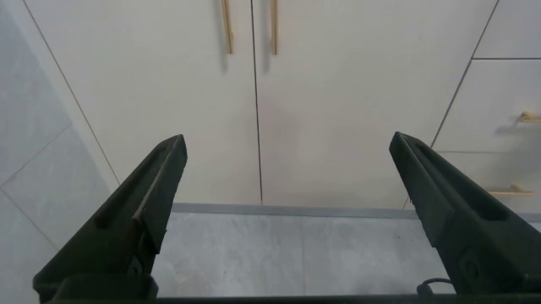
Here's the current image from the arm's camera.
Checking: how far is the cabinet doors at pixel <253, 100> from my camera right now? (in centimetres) 58.4 cm
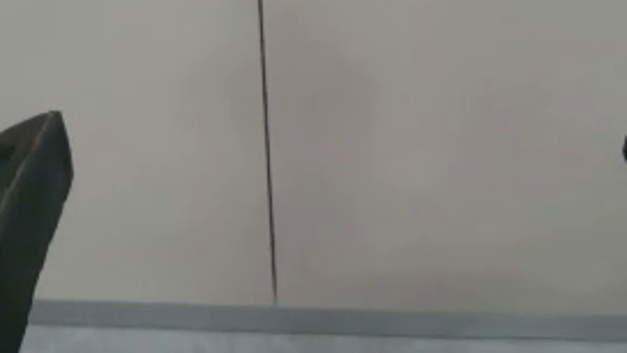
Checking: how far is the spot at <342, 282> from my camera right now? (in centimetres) 78.1 cm
